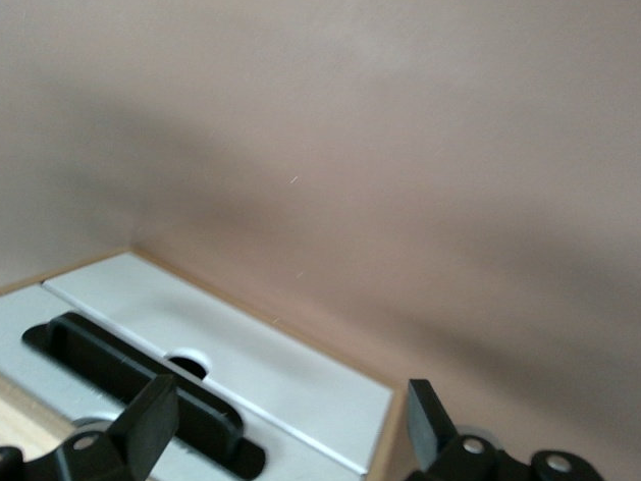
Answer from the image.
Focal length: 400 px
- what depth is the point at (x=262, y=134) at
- Approximately 361 mm
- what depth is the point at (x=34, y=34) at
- Approximately 426 mm
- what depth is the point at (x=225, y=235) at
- Approximately 402 mm
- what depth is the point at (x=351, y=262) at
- Approximately 361 mm
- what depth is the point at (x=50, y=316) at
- Approximately 318 mm
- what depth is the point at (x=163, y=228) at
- Approximately 428 mm
